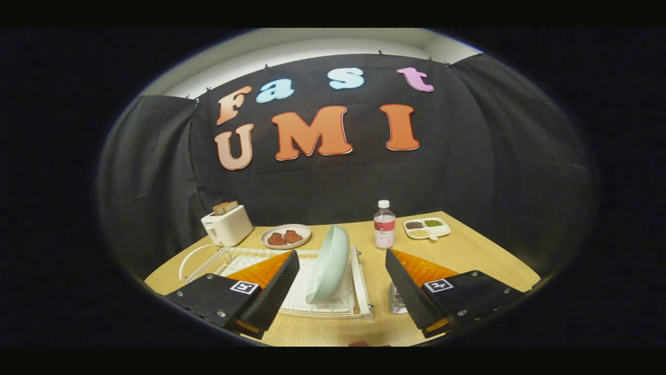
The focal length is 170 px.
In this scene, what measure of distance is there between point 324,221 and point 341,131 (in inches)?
17.58

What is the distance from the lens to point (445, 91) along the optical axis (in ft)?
1.83

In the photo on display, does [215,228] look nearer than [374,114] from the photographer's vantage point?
Yes

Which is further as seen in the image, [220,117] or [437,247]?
[220,117]

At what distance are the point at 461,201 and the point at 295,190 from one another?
80.8 cm

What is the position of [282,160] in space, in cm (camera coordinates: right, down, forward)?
(-23.3, -16.8, 69.2)

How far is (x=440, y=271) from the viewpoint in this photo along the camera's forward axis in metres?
0.08

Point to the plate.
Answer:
(329, 263)

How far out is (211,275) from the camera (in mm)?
68

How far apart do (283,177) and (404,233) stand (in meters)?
0.55

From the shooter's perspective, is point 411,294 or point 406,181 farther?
point 406,181

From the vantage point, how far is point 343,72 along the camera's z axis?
574mm

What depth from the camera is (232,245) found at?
0.54m

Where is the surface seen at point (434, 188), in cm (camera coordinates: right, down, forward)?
(44.8, -3.2, 68.7)

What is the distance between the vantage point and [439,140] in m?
0.63

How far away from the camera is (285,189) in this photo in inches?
28.57

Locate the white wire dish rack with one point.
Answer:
[291, 307]

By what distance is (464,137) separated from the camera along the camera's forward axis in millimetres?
610

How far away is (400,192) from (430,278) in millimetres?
664
